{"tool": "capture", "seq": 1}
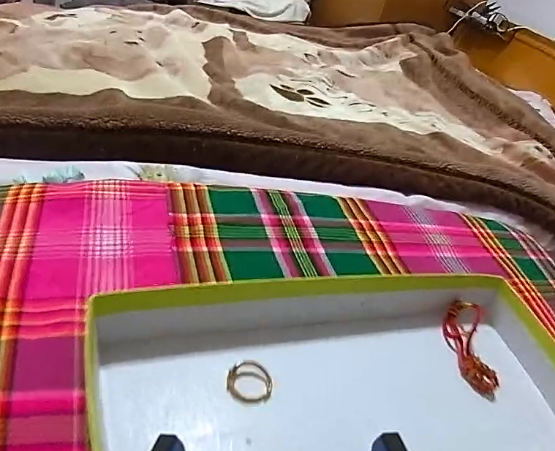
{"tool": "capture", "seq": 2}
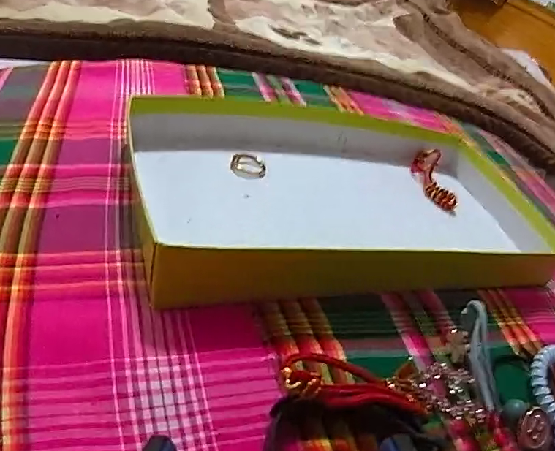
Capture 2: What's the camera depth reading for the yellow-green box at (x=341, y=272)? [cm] 19.9 centimetres
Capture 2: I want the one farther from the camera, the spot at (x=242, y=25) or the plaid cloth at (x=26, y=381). the spot at (x=242, y=25)
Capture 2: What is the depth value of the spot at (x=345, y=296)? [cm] 21.6 centimetres
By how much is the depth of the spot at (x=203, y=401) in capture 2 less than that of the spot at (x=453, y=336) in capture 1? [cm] 12.6 centimetres
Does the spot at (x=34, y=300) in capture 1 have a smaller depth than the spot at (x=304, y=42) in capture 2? yes
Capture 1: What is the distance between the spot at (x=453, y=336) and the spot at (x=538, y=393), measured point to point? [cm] 7.7 centimetres
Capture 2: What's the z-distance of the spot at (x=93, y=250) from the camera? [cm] 19.6 centimetres
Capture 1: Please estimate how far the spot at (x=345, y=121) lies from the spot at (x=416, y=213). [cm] 41.9 centimetres
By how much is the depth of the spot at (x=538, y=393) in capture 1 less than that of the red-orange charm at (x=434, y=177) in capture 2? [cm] 10.9 centimetres
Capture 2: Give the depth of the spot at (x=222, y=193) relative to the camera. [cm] 25.5 centimetres
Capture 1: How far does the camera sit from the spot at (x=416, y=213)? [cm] 42.0 centimetres
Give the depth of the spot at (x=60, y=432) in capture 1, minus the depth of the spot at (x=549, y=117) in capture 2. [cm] -84.3 centimetres
